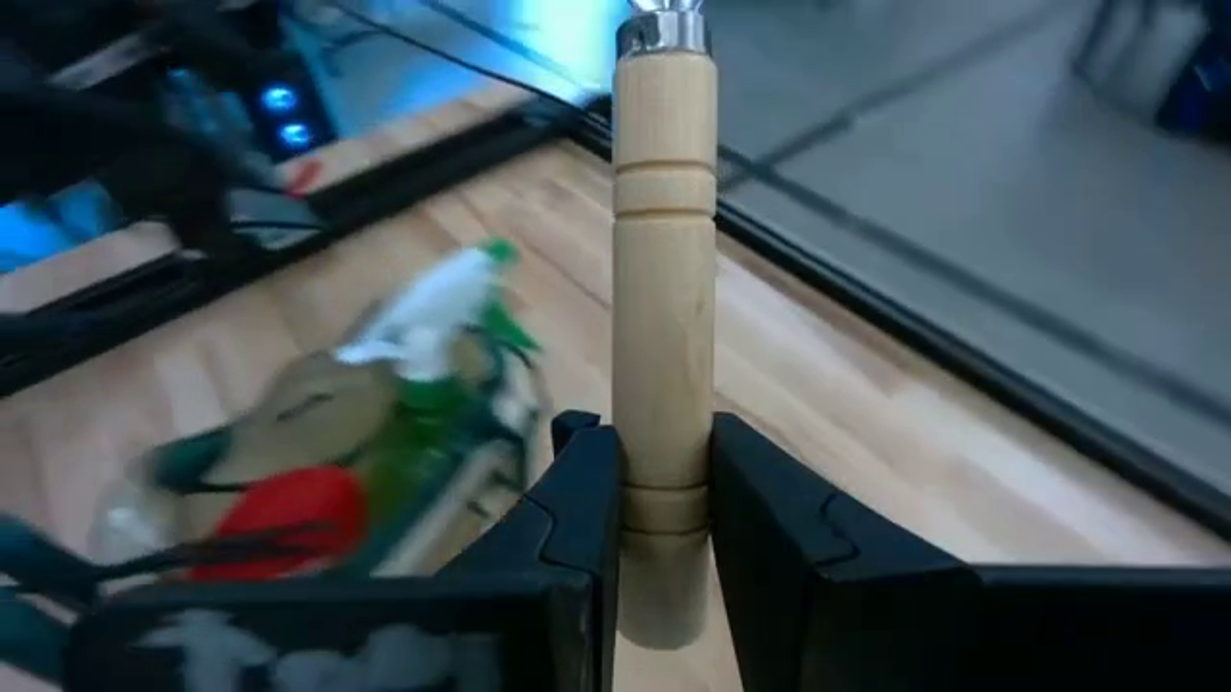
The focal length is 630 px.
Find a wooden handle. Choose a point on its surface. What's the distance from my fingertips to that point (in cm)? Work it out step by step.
Where the fingertips would meet: at (672, 447), depth ≈ 10.9 cm
Wooden handle: at (664, 79), depth ≈ 9.0 cm
Forward = object depth - fingertip depth = 9.0 - 10.9 = -1.9 cm
Right of the fingertips ≈ -0.3 cm
Down from the fingertips ≈ -5.6 cm
Total distance = √(forward² + right² + down²) = √((-1.9)² + (-0.3)² + (-5.6)²) = 5.9 cm
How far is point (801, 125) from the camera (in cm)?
226.9
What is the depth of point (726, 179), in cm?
206.5
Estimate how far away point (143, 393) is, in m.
0.48
